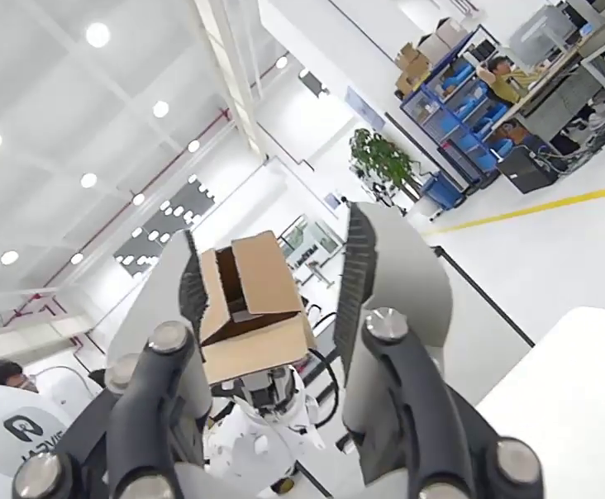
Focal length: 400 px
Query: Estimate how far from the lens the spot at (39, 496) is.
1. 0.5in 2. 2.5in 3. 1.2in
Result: 2. 2.5in
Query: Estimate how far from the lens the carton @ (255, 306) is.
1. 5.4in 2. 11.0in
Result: 2. 11.0in
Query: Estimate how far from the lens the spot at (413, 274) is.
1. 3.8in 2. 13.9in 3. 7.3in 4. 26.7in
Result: 1. 3.8in
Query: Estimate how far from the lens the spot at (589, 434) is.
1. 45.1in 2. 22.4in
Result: 2. 22.4in
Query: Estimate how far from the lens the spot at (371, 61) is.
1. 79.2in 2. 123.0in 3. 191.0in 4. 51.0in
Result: 3. 191.0in
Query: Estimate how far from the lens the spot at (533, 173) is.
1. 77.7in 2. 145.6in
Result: 2. 145.6in
